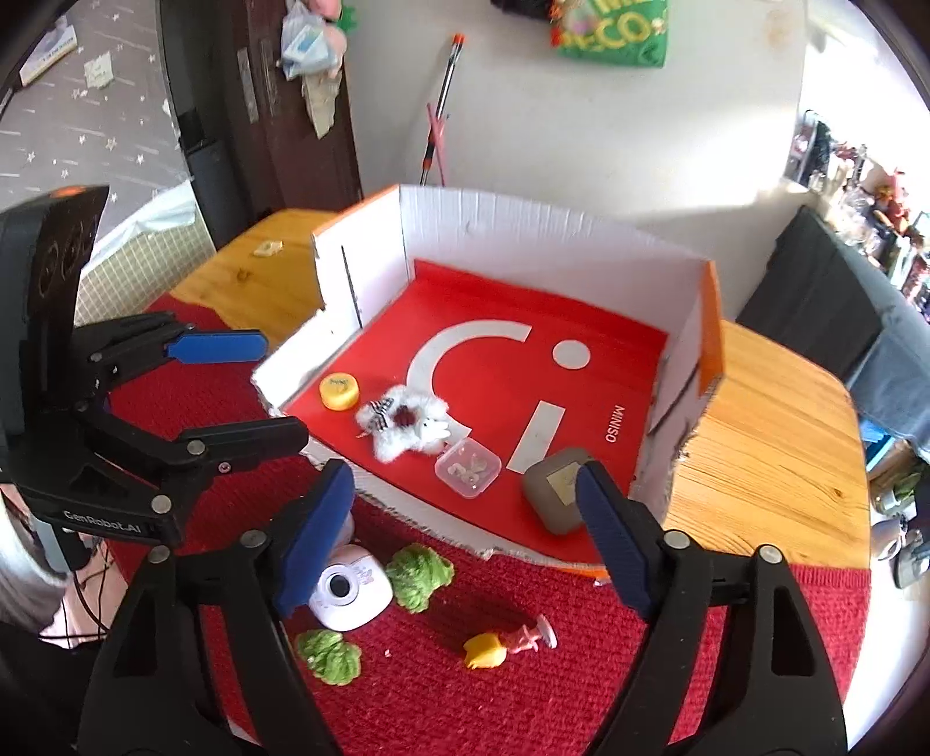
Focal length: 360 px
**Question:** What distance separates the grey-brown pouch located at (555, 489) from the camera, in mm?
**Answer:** 203 millimeters

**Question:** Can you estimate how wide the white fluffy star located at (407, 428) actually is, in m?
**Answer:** 0.059 meters

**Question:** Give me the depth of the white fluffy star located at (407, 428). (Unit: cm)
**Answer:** 23.6 centimeters

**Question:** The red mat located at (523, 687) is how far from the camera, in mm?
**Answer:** 152 millimeters

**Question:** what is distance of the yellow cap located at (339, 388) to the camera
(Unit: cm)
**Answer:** 25.4 centimeters

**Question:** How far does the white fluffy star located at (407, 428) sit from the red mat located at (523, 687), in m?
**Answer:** 0.186 meters

